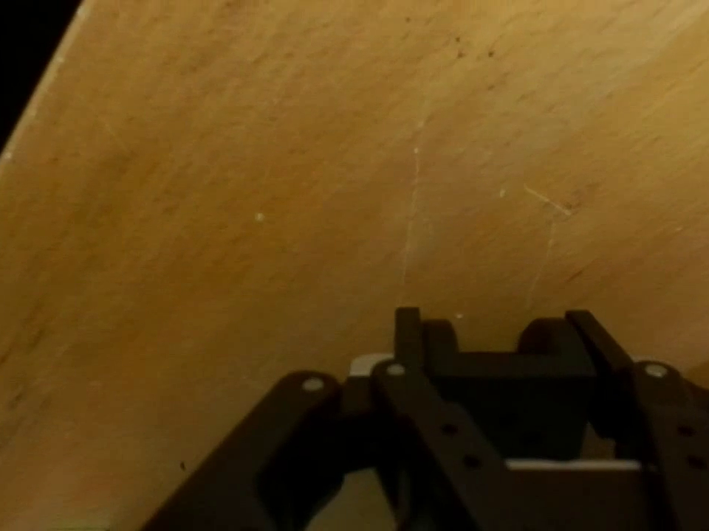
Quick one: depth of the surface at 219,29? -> About 14.4 cm.
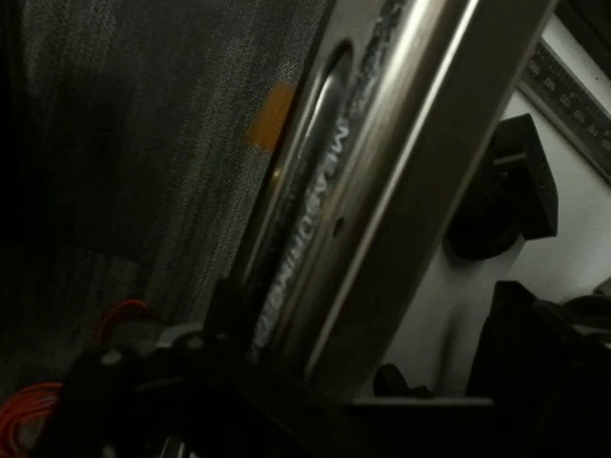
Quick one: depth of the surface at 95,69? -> About 82.2 cm.
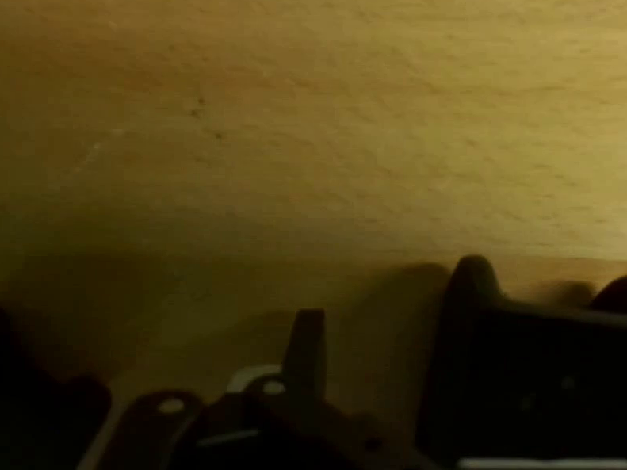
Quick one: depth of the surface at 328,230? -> About 15.8 cm.
